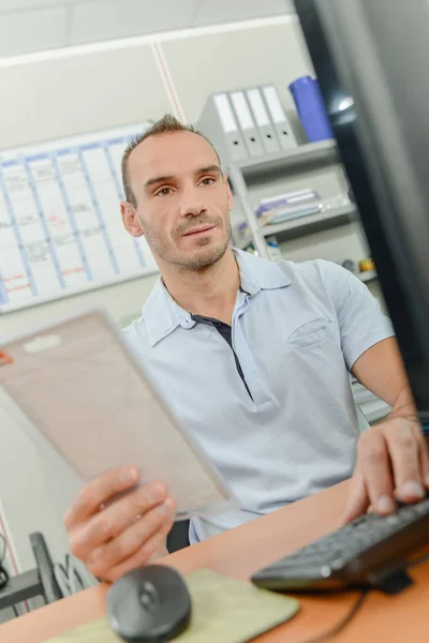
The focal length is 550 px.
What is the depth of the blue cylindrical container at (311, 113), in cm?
226.0
